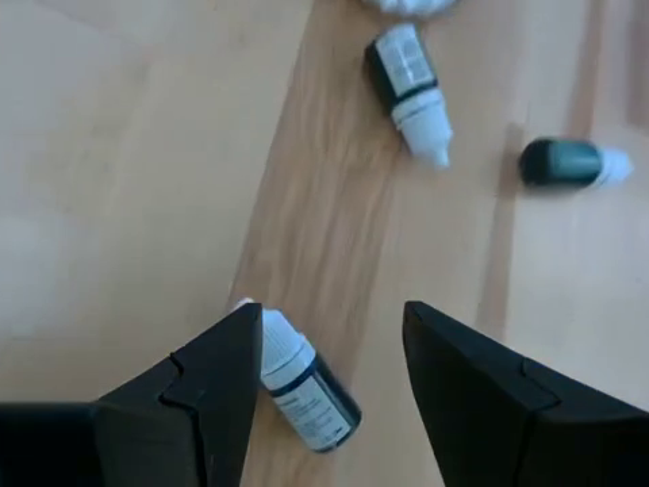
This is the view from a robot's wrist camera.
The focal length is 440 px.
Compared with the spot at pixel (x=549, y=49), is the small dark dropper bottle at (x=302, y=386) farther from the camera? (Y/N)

N

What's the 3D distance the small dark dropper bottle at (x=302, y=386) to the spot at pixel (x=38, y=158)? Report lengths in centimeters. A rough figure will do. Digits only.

10

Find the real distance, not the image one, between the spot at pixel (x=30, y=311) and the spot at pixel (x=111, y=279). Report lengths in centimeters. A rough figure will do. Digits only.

2

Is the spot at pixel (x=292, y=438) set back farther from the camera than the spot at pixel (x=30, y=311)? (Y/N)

Y

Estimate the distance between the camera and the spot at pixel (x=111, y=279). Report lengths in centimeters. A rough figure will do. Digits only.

12

